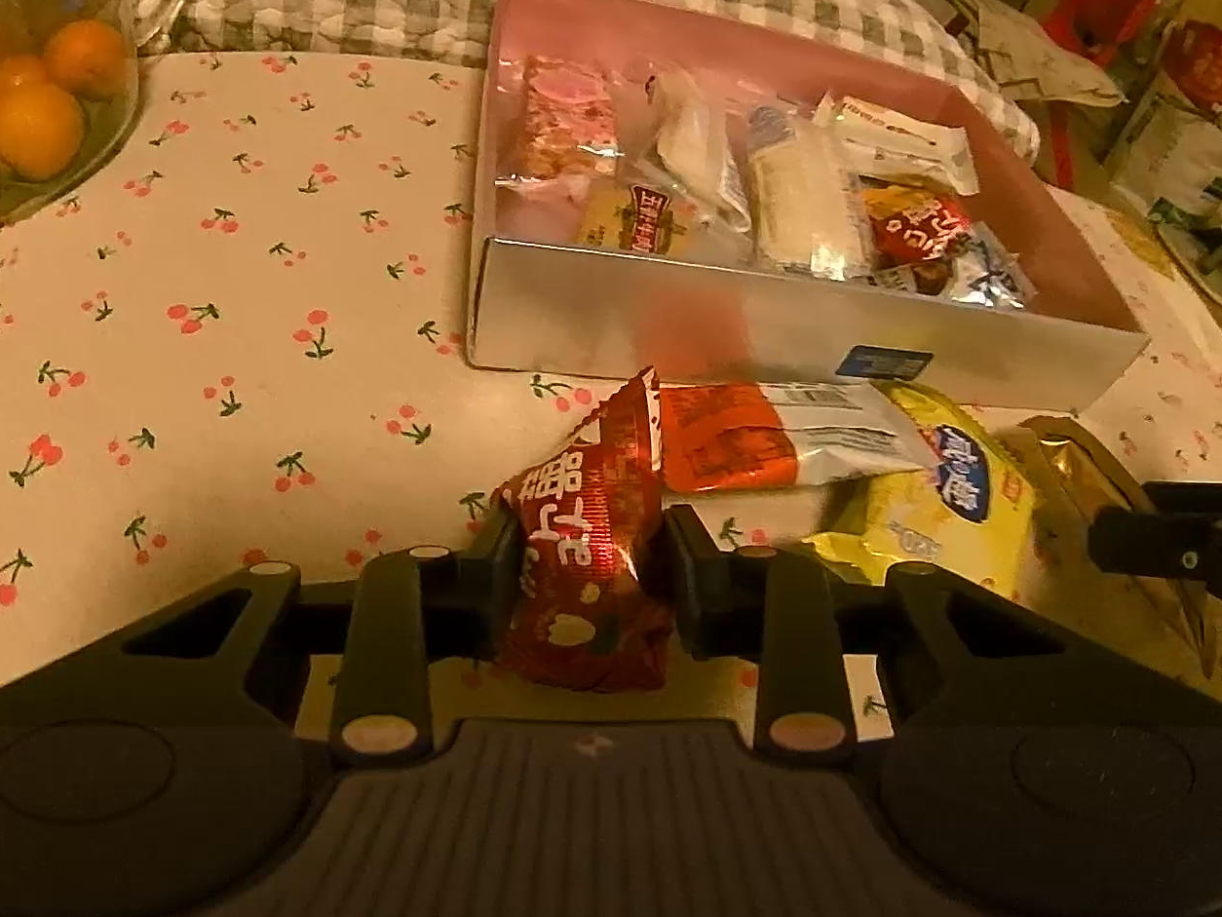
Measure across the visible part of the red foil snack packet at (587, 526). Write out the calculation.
Actual size ≈ 5.9 cm
Endpoints: (584, 690), (590, 415)
Size in the image = √((590 − 584)² + (690 − 415)²) = 275 px
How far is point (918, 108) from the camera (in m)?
0.359
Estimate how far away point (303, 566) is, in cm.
15.7
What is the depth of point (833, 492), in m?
0.196
